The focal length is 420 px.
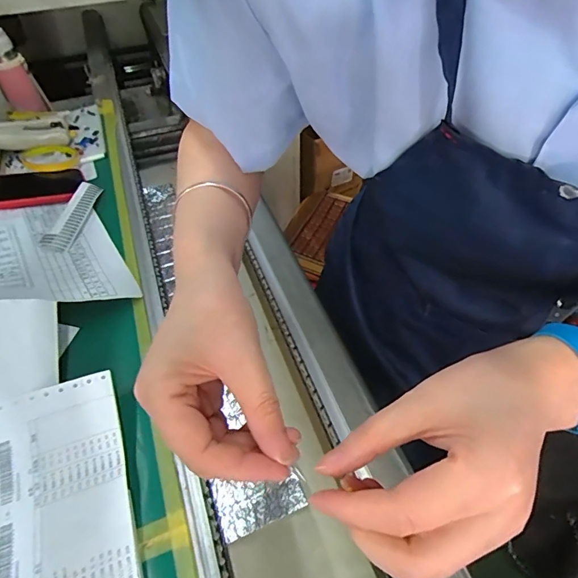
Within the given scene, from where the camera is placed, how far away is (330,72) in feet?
0.748

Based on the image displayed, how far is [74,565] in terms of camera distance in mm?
317

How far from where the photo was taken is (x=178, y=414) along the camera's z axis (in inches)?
7.38

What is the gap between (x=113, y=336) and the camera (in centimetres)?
48.8

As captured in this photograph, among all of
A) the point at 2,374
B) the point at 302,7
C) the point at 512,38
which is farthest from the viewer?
the point at 2,374

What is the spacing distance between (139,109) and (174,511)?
1.021 m

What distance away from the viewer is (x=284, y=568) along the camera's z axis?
415 mm

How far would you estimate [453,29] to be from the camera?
17.9cm

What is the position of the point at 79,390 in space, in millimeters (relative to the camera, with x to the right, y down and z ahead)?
(-196, 95, 394)

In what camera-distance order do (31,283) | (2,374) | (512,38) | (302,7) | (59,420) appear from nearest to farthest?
(512,38) → (302,7) → (59,420) → (2,374) → (31,283)

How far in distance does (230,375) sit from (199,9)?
0.650 feet

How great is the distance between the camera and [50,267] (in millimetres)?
503

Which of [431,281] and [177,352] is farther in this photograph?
[431,281]

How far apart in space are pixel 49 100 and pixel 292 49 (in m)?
0.978

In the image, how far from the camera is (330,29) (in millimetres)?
203

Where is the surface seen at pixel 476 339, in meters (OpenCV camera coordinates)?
(0.168, 0.046, 0.378)

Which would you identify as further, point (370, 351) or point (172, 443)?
point (370, 351)

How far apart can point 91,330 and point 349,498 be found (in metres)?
0.402

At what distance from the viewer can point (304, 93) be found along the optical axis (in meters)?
0.244

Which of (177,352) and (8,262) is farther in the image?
(8,262)

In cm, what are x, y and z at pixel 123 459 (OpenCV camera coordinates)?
(-14.5, 14.9, 36.8)

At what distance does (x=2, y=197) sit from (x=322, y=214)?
65.9cm

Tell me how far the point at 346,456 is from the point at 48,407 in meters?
0.317
